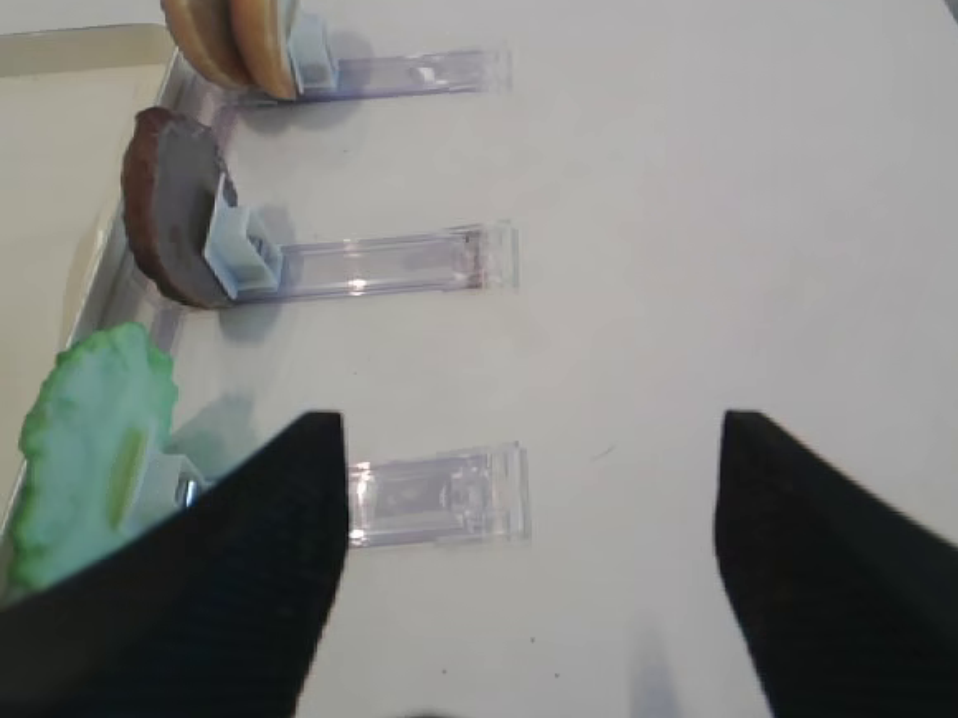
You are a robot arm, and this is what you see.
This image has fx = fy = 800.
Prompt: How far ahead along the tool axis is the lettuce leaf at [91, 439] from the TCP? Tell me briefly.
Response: Close to 0.135 m.

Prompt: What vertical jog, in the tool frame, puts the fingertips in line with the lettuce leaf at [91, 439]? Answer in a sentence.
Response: Shift 0.079 m down.

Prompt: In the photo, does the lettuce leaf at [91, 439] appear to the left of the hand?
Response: Yes

